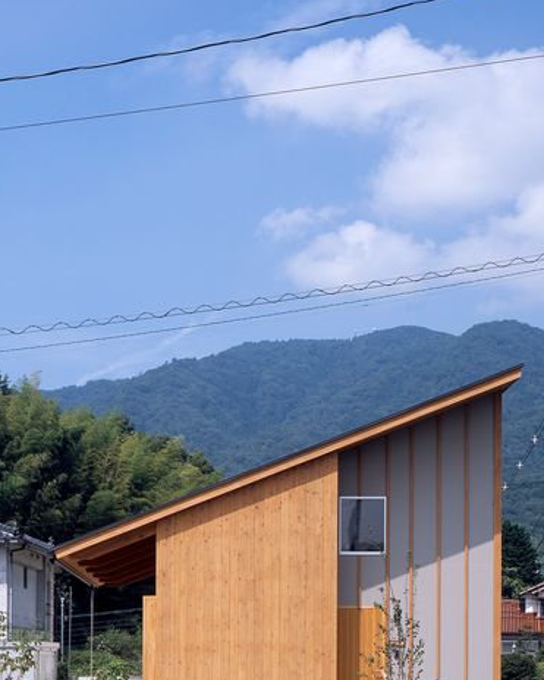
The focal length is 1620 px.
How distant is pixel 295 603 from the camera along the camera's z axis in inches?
653

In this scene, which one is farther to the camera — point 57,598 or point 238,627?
point 57,598

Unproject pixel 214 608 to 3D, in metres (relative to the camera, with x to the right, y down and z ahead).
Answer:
(-0.57, 2.72, 16.83)

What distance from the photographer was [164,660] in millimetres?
16870

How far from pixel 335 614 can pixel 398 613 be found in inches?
24.7

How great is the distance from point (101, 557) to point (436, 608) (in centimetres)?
388

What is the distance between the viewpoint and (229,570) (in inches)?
662

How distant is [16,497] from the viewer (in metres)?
73.3

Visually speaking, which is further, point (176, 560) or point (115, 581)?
point (115, 581)

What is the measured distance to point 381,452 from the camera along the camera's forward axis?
16767 millimetres

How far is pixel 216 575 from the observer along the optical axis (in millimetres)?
16832

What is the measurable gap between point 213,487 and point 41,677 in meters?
29.1

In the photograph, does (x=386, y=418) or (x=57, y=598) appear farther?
(x=57, y=598)

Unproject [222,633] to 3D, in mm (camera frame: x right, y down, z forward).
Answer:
(-495, 2959, 16788)

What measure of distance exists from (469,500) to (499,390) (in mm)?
1204

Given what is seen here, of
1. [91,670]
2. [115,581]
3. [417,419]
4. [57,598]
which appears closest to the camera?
[417,419]

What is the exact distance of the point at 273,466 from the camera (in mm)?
16704

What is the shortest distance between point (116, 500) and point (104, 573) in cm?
5508

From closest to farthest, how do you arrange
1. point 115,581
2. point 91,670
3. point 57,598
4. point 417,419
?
point 417,419 < point 115,581 < point 91,670 < point 57,598

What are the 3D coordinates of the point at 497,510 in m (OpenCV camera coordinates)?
(2.28, 1.72, 16.47)

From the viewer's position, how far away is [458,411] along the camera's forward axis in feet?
54.7

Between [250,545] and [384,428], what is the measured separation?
6.06 feet

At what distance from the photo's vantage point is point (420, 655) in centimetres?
1630
